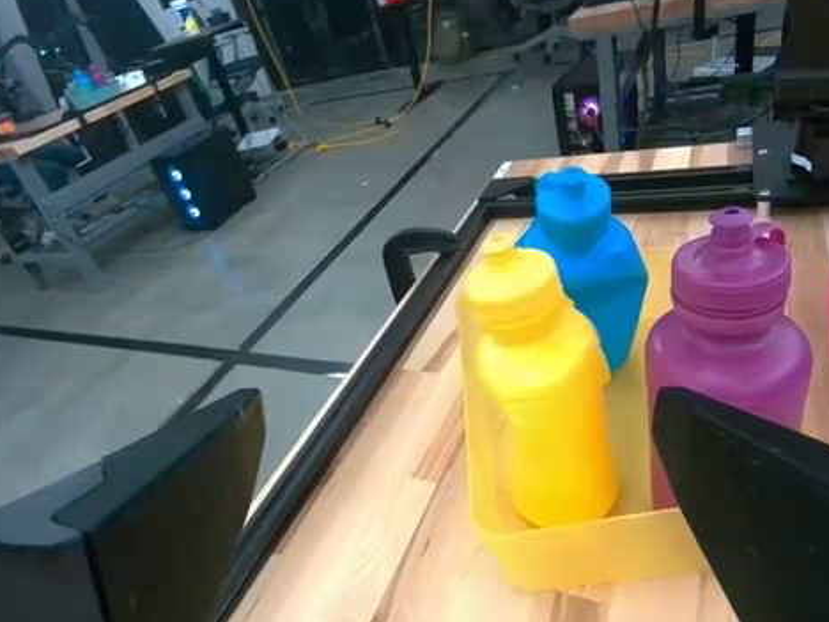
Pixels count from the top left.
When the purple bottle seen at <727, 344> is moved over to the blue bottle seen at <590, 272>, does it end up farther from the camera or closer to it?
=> farther
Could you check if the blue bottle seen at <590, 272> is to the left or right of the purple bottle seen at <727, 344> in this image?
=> left
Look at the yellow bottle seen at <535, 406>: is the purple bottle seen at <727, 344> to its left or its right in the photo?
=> right
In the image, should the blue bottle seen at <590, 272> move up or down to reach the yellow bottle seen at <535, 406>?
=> down
